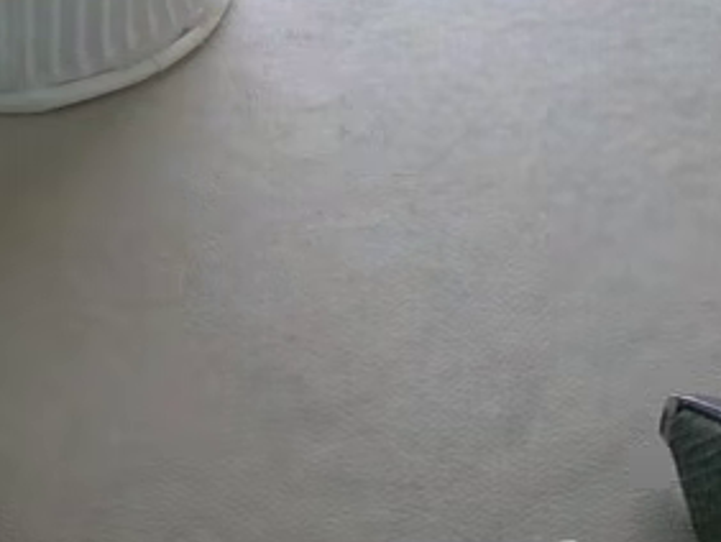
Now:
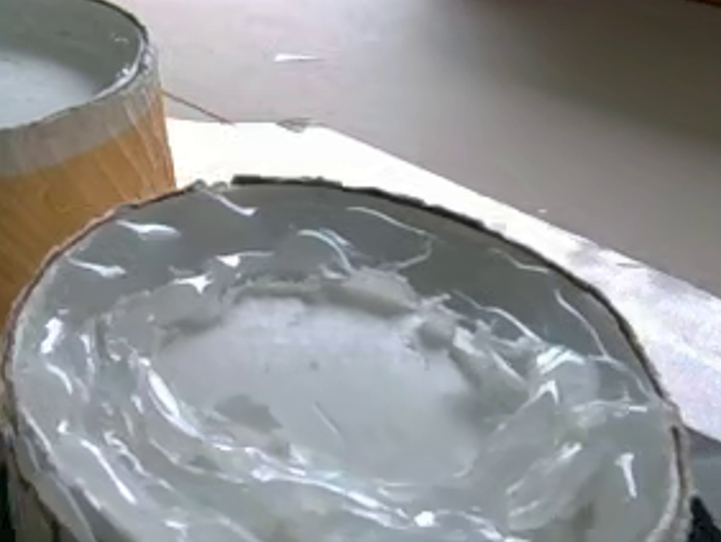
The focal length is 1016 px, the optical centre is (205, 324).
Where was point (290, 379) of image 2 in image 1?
out of view
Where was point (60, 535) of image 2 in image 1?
on the gripper
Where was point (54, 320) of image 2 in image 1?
out of view
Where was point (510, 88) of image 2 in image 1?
out of view
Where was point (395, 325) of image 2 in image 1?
out of view
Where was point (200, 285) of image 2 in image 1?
out of view
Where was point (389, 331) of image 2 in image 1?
out of view
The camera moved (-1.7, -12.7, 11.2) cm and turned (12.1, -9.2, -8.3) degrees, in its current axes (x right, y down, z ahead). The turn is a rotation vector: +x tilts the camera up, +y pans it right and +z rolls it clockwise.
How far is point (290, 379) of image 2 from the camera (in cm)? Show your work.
Match in image 1: out of view, so can't triangulate
Depth ~ 7.7 cm
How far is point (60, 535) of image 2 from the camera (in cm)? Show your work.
Match in image 1: it moves with the camera, so can't triangulate
Depth ~ 6.5 cm
